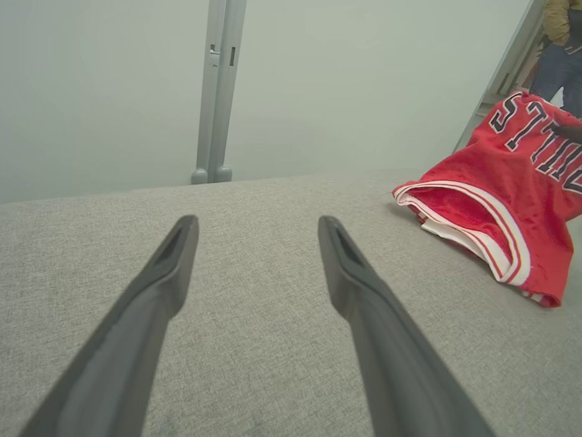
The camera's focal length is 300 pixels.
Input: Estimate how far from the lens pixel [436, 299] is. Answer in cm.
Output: It's about 28.9 centimeters away.
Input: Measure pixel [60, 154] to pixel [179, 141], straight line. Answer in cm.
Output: About 22.4 centimeters.
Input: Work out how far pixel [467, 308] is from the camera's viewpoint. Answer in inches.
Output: 11.5 inches, roughly.
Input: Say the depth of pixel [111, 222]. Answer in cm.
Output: Approximately 26.6 centimeters.
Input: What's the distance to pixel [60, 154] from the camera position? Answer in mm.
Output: It's 491 millimeters away.
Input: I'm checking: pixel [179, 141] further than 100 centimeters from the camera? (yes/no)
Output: No.
